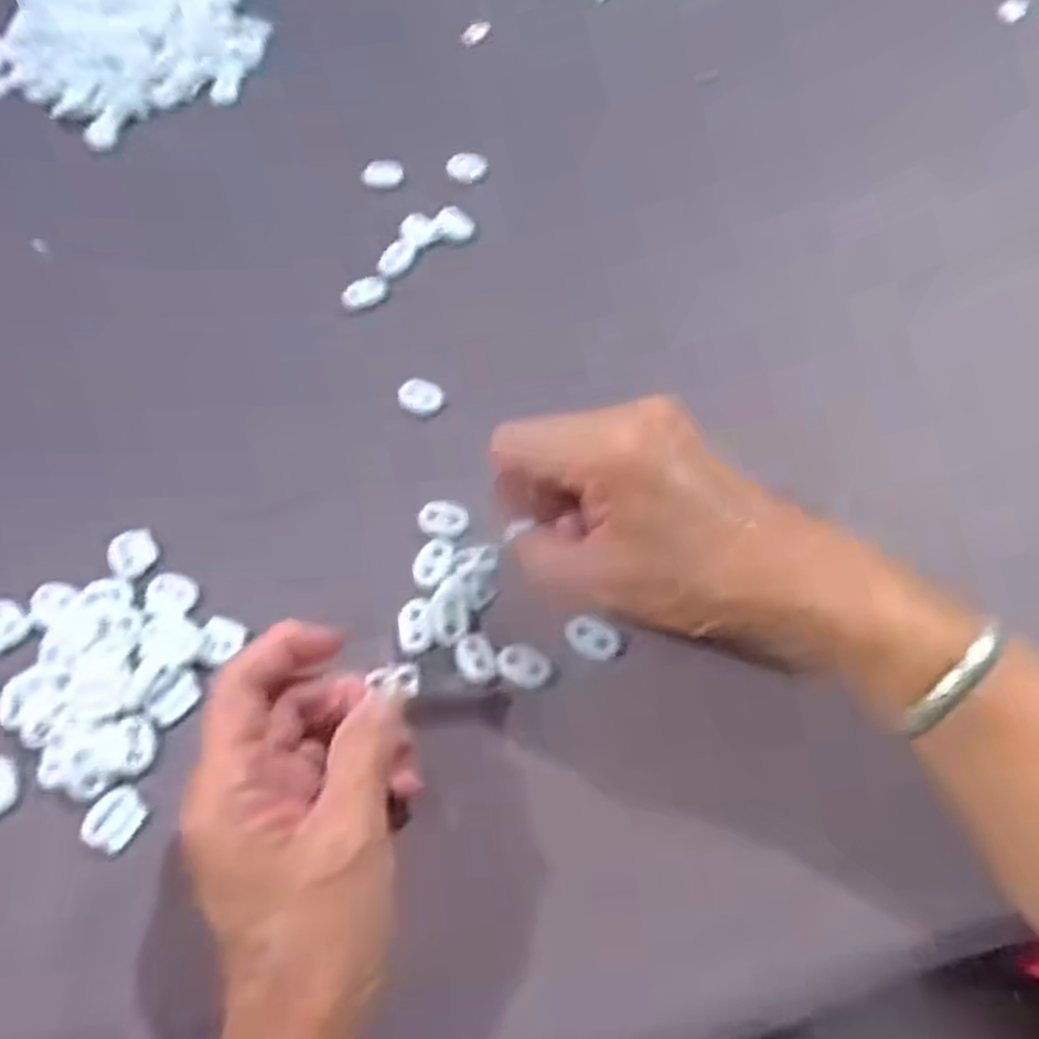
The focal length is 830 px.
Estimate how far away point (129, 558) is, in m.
0.370
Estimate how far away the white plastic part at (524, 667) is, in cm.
33.7
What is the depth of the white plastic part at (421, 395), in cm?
40.4
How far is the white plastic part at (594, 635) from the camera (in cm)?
34.4
